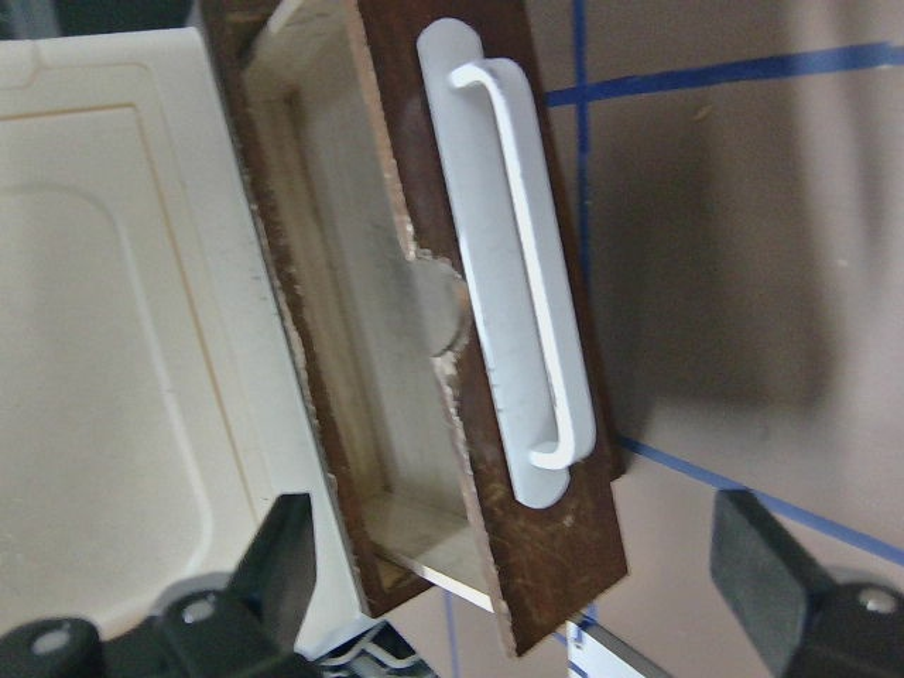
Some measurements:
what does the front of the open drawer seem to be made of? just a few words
dark brown wood
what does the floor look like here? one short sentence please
it's a brownish floor with lines of blue tape across it.
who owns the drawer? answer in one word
unknown
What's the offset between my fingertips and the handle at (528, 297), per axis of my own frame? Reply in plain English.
Looks like 1.2 cm to the right, 3.2 cm up and 11.0 cm forward.
